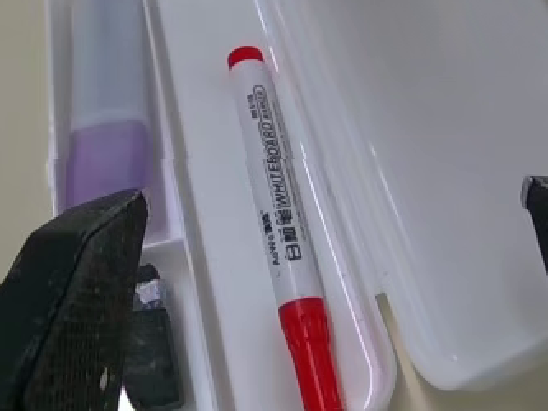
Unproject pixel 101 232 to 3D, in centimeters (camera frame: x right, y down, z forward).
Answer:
(-2.2, 0.3, 8.2)

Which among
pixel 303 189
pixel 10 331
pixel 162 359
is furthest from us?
pixel 303 189

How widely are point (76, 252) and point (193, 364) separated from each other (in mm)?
123

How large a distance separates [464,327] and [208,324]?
0.242ft

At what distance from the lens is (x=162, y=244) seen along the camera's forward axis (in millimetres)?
206

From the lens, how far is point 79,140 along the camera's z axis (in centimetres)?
21.2

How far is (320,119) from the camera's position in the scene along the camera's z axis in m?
0.227

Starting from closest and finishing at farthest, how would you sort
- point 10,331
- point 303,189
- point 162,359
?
point 10,331, point 162,359, point 303,189

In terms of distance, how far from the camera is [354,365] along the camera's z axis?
0.189m

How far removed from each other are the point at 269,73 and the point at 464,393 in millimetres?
126

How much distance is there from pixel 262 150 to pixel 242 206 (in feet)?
0.067

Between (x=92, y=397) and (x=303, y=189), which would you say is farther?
(x=303, y=189)

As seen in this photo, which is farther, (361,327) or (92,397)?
(361,327)

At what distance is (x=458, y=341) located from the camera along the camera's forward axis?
16.9cm

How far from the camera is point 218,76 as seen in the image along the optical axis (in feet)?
0.789

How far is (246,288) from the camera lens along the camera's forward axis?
0.201 meters

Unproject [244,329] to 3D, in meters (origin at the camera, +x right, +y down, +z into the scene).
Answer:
(-0.009, 0.036, 0.196)

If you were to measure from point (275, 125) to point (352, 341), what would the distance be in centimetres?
7.8

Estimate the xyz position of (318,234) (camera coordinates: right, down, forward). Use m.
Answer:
(0.014, 0.009, 0.208)

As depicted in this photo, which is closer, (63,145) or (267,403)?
(267,403)

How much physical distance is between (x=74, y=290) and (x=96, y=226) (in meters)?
0.013

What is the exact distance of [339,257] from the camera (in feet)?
0.667

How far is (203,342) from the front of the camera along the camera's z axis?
0.194 m
